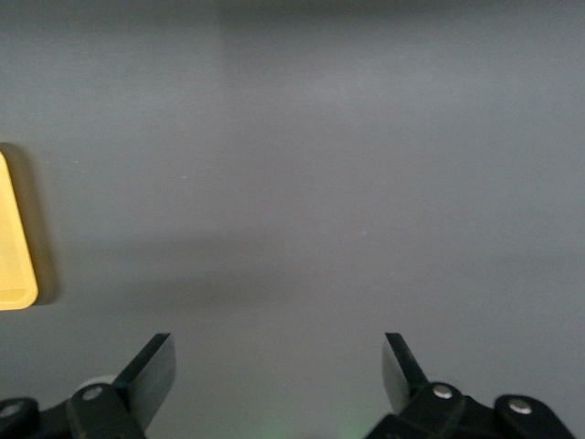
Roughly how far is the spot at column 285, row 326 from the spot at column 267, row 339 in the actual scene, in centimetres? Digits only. 4.1
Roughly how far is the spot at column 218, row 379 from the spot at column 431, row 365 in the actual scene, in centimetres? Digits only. 38.3
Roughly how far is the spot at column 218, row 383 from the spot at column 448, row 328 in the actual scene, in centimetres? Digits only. 41.8
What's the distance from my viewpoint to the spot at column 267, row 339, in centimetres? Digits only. 61.2
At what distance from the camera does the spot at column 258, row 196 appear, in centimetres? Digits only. 55.1
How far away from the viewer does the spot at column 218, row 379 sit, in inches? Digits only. 24.8
